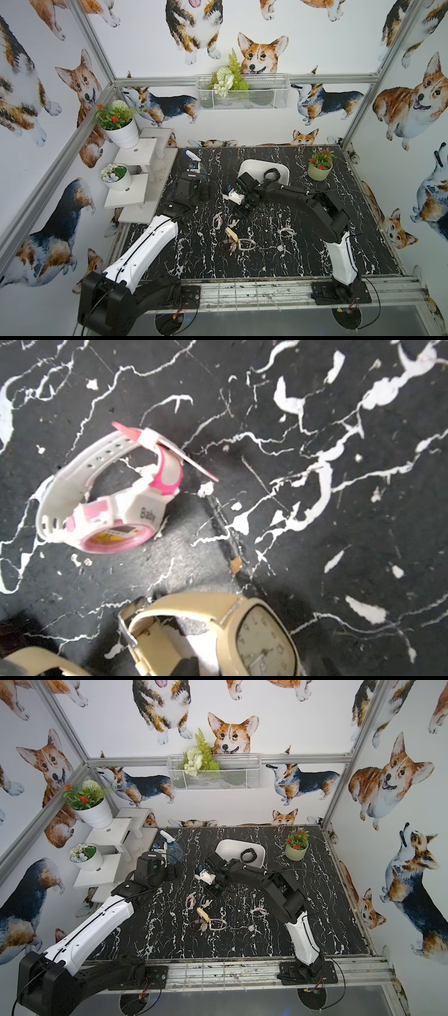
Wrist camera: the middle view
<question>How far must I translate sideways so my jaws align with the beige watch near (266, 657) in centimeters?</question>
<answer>0.2 centimeters to the right</answer>
